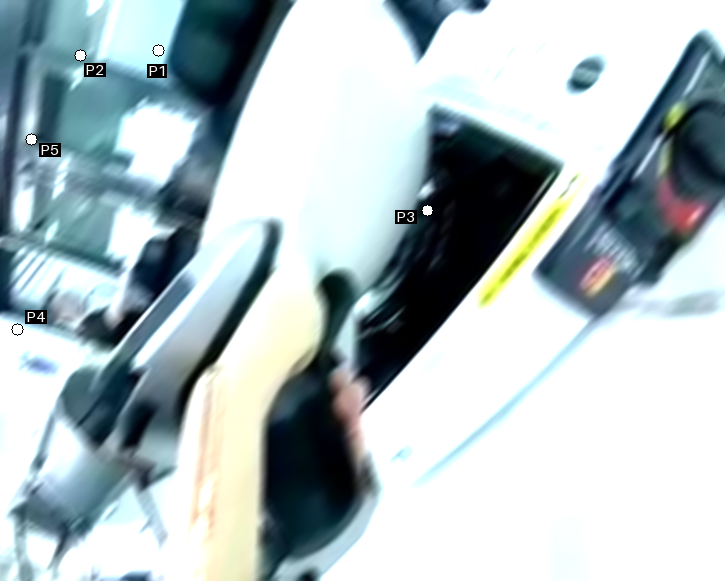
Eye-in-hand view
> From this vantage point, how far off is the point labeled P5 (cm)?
245cm
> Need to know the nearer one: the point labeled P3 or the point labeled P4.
the point labeled P3
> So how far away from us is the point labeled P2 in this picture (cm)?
231cm
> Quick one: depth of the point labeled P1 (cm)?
248cm
